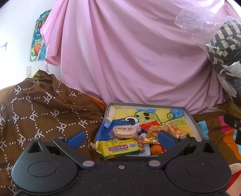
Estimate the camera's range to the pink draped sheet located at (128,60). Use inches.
17.8 in
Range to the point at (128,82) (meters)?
0.462 m
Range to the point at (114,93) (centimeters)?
48.0 cm
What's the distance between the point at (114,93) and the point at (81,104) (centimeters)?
16.0 cm
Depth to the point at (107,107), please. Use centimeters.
43.5 cm
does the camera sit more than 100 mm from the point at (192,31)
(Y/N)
Y
